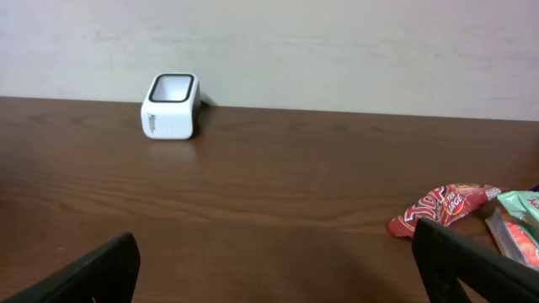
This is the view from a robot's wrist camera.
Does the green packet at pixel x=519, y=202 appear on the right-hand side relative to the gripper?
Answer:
yes
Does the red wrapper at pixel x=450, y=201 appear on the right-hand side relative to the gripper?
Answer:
yes
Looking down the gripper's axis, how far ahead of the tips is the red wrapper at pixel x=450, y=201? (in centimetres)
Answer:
About 19.9 centimetres, forward only.
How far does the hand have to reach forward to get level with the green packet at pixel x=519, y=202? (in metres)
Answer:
Approx. 0.158 metres.
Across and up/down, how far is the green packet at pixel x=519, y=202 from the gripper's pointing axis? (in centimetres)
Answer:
It's 25.5 centimetres right and 9.1 centimetres down.
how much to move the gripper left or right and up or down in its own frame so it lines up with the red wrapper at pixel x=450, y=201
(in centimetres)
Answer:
Shift 21.7 centimetres right and 11.9 centimetres down.
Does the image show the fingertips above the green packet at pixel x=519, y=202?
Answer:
No.
